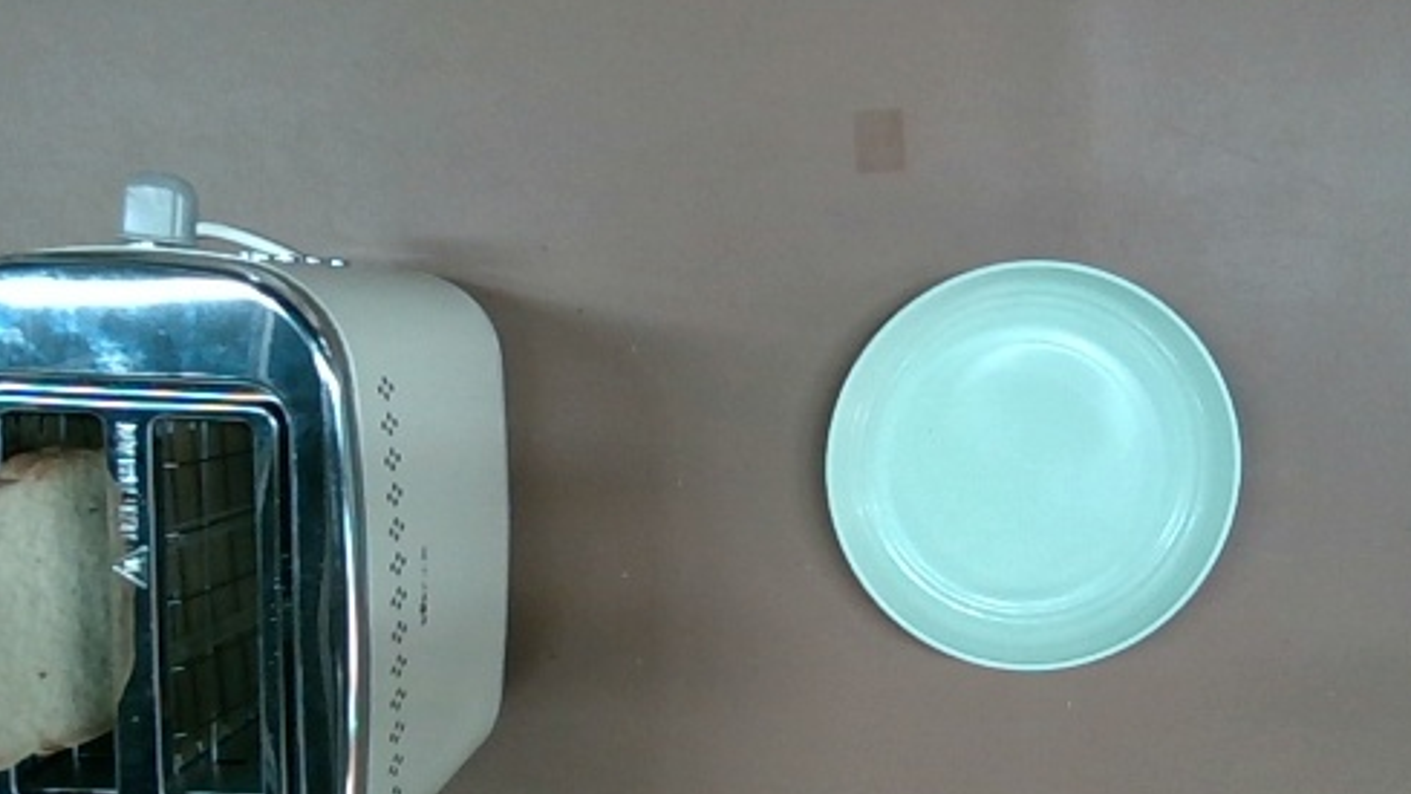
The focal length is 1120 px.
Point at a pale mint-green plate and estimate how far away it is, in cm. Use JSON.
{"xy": [1034, 446], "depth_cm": 55.1}
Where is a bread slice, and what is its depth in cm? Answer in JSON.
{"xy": [27, 633], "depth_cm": 37.1}
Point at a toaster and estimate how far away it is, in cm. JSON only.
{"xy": [289, 411], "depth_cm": 37.6}
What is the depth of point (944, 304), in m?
0.532
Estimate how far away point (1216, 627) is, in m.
0.570
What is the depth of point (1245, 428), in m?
0.559
